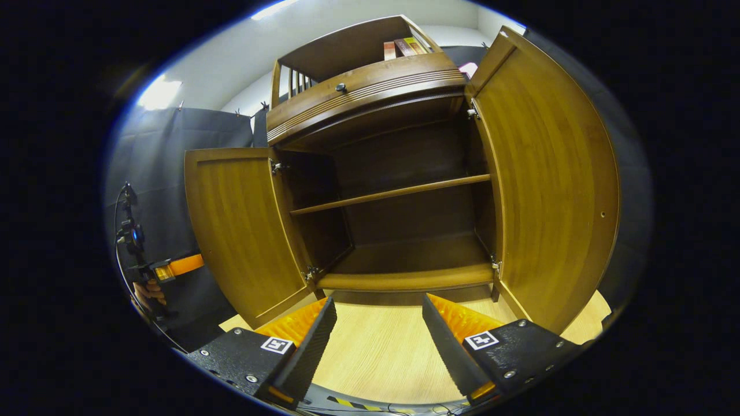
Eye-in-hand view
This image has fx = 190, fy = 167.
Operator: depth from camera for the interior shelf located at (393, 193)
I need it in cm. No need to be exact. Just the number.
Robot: 40
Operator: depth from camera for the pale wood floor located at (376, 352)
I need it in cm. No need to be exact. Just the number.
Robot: 32
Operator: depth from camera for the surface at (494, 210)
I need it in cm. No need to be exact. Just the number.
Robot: 37
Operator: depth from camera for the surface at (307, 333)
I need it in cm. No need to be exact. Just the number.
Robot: 9
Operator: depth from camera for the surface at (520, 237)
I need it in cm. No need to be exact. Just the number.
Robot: 23
